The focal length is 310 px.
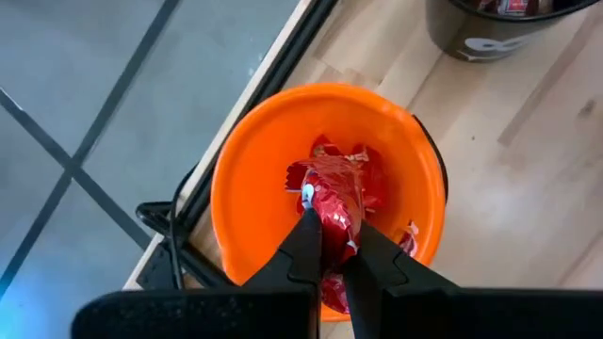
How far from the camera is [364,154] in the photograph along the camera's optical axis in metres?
0.294

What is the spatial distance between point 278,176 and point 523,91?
0.841 feet

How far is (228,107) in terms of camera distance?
1.315 meters

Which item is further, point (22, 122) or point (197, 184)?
point (22, 122)

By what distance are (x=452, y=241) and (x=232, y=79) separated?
120.3 centimetres

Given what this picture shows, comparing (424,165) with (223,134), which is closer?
(424,165)

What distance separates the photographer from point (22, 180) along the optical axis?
64.97 inches

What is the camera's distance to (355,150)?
297 mm

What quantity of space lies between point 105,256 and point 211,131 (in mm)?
821

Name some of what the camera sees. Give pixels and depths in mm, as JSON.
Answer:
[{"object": "red candy", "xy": [336, 200], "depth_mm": 95}]

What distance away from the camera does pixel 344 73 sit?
1.139 feet

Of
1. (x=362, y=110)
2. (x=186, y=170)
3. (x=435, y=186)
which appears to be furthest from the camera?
(x=186, y=170)

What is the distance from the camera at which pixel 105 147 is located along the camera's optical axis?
1.495 metres

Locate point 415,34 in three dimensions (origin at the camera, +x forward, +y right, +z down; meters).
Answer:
(0.329, 0.121, -0.150)

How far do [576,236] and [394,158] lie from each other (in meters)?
0.197

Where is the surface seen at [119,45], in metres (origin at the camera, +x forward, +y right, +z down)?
(1.505, -0.921, -0.631)

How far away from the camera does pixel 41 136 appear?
1.621m

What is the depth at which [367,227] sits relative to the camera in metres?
0.091
